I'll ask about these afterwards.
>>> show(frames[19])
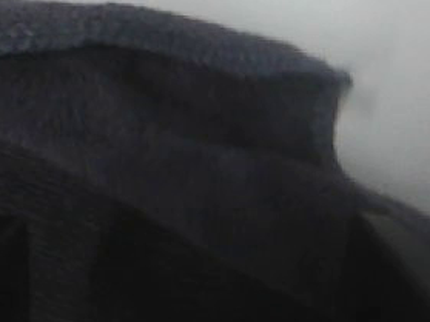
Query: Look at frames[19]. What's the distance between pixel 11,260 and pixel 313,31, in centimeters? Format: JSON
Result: {"answer_cm": 10.1}
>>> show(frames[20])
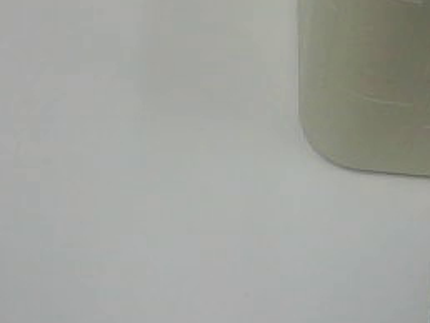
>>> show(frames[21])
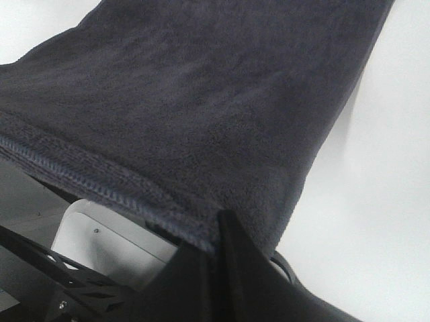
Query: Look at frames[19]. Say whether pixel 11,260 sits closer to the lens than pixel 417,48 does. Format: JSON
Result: {"answer": true}
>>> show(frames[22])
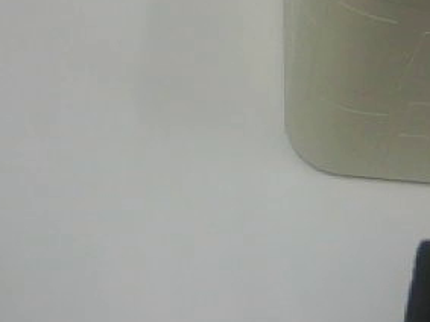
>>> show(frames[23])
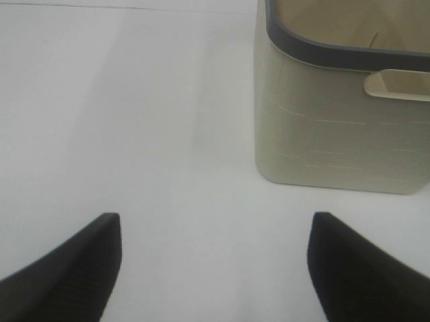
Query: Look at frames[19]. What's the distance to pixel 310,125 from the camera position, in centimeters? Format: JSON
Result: {"answer_cm": 17.2}
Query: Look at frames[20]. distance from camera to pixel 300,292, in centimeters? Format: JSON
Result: {"answer_cm": 38.0}
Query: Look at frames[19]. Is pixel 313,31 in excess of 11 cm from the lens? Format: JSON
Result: {"answer": true}
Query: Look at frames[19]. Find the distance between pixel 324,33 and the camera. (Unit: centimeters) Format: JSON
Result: {"answer_cm": 18.3}
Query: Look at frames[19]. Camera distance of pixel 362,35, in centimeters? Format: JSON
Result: {"answer_cm": 18.3}
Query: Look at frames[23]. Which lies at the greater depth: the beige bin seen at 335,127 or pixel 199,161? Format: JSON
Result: {"answer": "pixel 199,161"}
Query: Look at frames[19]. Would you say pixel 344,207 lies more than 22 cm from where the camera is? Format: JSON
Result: {"answer": false}
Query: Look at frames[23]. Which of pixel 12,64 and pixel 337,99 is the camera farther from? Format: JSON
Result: {"answer": "pixel 12,64"}
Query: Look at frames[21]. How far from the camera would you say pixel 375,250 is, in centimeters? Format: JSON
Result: {"answer_cm": 35.1}
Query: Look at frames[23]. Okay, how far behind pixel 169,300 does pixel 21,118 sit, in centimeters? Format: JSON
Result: {"answer_cm": 14.0}
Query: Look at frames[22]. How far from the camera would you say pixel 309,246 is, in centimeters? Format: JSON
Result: {"answer_cm": 39.3}
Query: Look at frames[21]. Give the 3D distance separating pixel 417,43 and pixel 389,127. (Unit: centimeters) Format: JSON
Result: {"answer_cm": 9.0}
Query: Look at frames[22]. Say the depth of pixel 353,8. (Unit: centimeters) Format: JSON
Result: {"answer_cm": 31.7}
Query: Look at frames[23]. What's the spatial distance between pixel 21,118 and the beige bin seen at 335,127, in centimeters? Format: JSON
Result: {"answer_cm": 40.5}
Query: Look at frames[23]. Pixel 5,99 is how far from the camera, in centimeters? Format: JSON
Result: {"answer_cm": 48.5}
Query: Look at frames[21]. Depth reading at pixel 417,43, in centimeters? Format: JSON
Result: {"answer_cm": 34.8}
